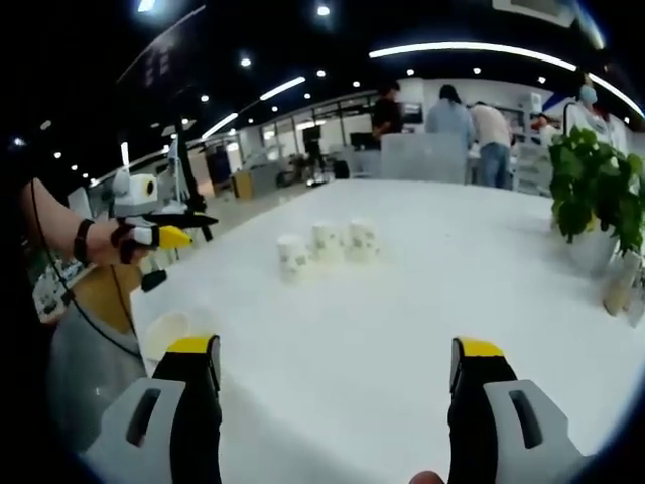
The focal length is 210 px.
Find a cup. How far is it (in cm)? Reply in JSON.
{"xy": [294, 254], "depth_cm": 36.1}
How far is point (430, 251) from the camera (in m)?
0.414
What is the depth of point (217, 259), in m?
0.538
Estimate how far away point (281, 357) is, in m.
0.244
